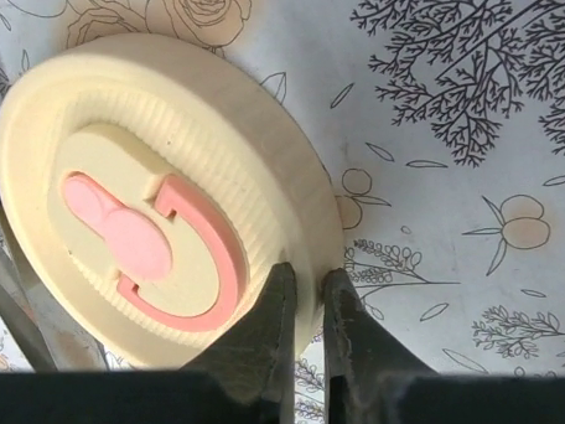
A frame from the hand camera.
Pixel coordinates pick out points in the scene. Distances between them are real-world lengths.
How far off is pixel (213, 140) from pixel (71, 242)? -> Approx. 77 mm
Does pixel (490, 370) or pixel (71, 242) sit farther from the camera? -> Pixel (71, 242)
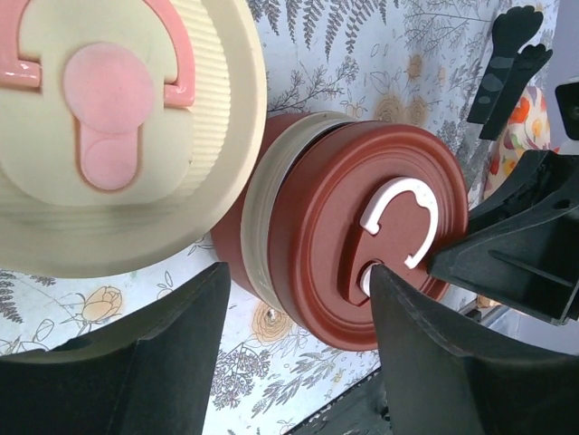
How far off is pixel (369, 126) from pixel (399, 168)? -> Approx. 25 mm
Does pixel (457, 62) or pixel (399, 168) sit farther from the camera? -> Pixel (457, 62)
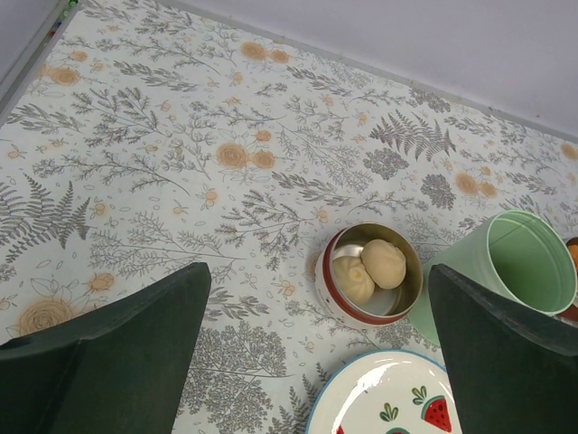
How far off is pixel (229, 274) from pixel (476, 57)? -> Approx. 541 mm
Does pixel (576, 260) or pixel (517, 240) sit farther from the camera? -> Pixel (576, 260)
